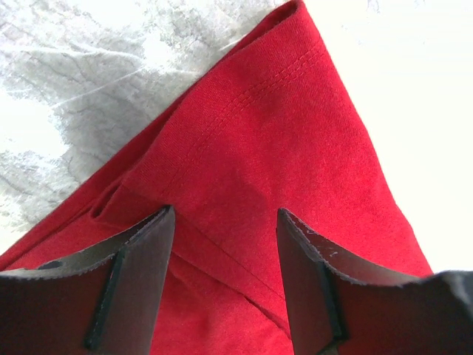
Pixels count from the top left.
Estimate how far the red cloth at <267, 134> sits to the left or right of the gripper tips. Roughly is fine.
2 cm to the right

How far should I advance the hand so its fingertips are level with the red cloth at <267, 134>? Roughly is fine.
4 cm

